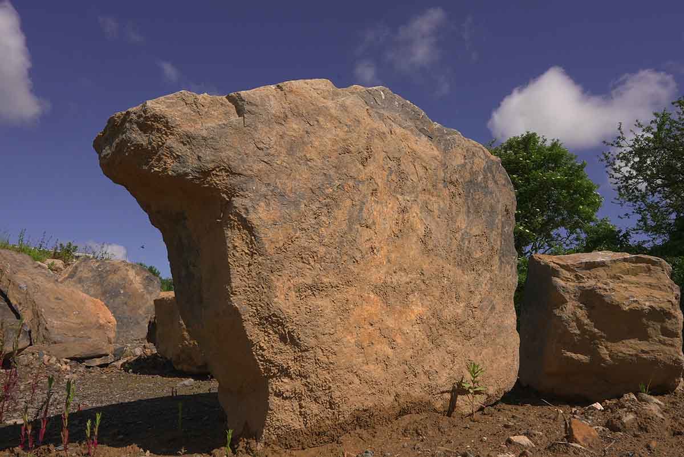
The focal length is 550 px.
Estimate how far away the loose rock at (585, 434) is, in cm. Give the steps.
Endpoints: (567, 428), (600, 439)
True size ≈ 20.8 cm
Apparent size = √((600 - 567)² + (439 - 428)²) = 35 px
Depth = focal length · true size / apparent size = 550 · 20.8 / 35 = 326.9 cm
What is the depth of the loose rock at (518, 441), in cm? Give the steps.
Endpoints: (506, 440), (534, 445)
True size ≈ 16.9 cm
Apparent size = √((534 - 506)² + (445 - 440)²) = 28 px
Depth = focal length · true size / apparent size = 550 · 16.9 / 28 = 332.0 cm
